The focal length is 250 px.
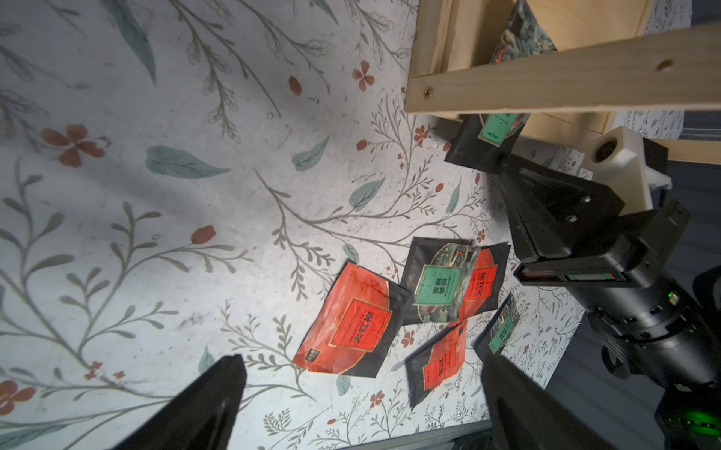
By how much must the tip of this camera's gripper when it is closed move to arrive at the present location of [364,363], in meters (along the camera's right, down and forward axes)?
(0.004, 0.061, 0.121)

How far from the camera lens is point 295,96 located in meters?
0.130

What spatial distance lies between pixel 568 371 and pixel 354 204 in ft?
2.530

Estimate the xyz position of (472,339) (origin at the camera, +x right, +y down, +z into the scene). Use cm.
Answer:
(14.3, 13.8, 32.2)

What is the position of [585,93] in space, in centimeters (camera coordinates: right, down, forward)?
(8.1, -4.4, 9.0)

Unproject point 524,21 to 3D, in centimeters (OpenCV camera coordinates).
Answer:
(10.2, -11.8, 15.6)

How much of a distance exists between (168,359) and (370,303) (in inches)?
5.03

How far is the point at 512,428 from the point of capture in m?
0.079

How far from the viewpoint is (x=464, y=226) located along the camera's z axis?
9.51 inches

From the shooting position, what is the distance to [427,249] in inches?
8.65

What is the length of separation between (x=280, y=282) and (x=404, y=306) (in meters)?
0.119

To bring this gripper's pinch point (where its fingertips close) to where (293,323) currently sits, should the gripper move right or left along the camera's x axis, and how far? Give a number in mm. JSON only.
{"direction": "left", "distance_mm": 45}

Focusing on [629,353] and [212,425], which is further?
[629,353]

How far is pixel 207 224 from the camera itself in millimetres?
126

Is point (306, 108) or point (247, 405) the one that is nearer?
point (306, 108)

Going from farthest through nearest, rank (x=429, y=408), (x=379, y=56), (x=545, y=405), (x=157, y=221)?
(x=429, y=408) → (x=379, y=56) → (x=157, y=221) → (x=545, y=405)

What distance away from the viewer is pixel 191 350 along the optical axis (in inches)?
5.50

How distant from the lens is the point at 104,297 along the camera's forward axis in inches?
4.45

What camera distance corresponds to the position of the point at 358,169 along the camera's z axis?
16.2 cm

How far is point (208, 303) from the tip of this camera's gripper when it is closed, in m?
0.093

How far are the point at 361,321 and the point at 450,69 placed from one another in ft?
0.571

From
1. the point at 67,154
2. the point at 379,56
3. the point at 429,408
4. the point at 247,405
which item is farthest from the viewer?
the point at 429,408

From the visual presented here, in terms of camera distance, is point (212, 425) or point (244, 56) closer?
point (212, 425)

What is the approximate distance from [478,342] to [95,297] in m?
0.373

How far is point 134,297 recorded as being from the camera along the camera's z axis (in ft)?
0.391

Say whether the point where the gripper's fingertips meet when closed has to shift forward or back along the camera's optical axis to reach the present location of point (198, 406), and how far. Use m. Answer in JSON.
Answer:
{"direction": "back", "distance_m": 0.024}

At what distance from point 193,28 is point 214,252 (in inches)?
3.68
